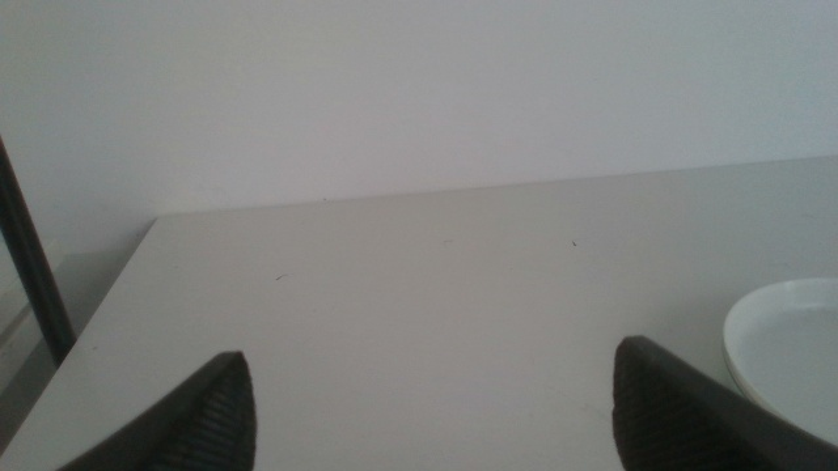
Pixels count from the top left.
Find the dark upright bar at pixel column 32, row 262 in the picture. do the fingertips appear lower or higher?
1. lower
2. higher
1.
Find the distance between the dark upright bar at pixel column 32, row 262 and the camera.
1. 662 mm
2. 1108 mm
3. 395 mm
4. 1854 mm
3.
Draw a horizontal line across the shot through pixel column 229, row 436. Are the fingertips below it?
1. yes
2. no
2.
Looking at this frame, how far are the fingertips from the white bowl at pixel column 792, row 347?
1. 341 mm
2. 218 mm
1.
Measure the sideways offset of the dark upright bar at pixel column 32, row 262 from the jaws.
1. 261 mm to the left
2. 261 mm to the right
1.
